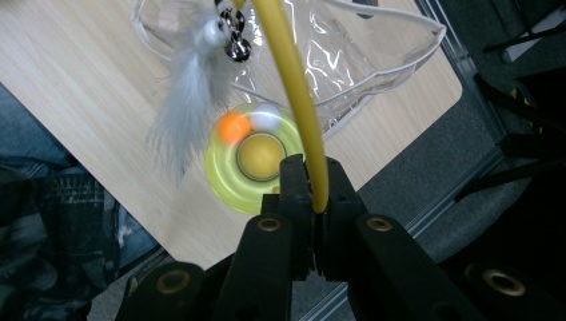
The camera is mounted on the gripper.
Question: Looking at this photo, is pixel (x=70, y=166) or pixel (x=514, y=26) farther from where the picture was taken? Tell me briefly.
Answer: I think pixel (x=514, y=26).

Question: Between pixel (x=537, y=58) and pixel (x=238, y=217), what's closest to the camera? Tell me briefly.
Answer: Looks like pixel (x=238, y=217).

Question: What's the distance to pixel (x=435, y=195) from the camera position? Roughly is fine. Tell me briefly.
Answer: Depth: 1.29 meters.

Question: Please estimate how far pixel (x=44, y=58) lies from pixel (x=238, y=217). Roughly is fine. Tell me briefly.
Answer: Somewhere around 0.36 meters.

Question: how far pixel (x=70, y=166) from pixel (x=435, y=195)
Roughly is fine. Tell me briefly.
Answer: I'd say 1.32 meters.

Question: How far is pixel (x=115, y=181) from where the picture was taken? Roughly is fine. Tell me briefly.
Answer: About 0.43 meters.

